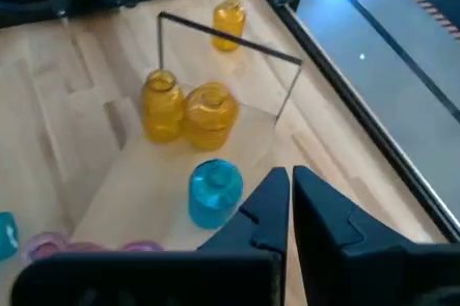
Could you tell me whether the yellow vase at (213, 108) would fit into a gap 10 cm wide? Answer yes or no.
Yes

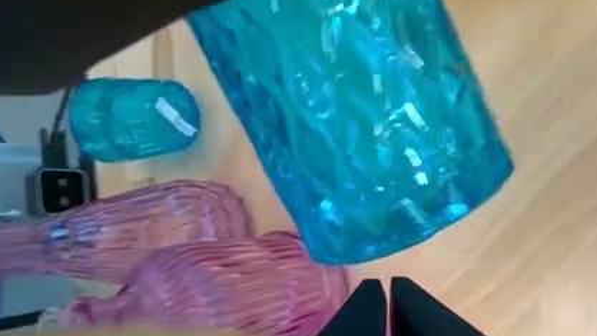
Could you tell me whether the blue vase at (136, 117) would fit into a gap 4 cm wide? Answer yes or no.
No

